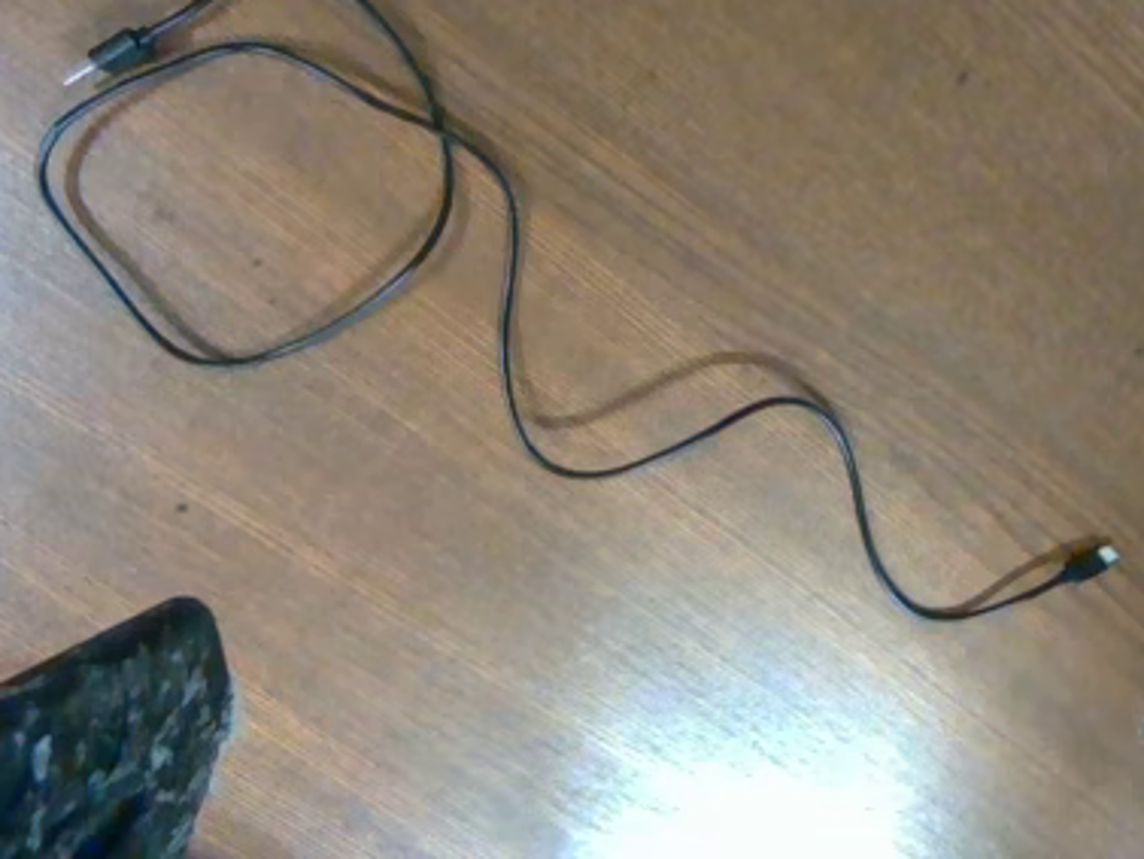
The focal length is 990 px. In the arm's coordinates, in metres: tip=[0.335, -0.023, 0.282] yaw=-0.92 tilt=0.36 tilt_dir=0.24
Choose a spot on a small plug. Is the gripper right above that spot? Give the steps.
Small plug: pixel (1093, 563)
Going straight down, the gripper lands at: (609, 305)
Error right in the picture ≈ 0.209 m
Error up in the picture ≈ -0.115 m
Picture right, in the arm's axes = (cos(yaw), sin(yaw)) = (cos(-0.92), sin(-0.92)) = (0.606, -0.796)
Picture up, in the arm's axes = (-sin(yaw), cos(yaw)) = (0.796, 0.606)
Move = error right · picture right + error up · picture up = 0.209 · (0.606, -0.796) + (-0.115) · (0.796, 0.606) = (0.035, -0.236) m
New position = tip + move = (0.335, -0.023) + (0.035, -0.236) = (0.370, -0.259) m
Distance to move = √(0.035² + (-0.236)²) = 0.239 m
Lined up (within 0.02 m)? 0.239 ≥ 0.02, so no
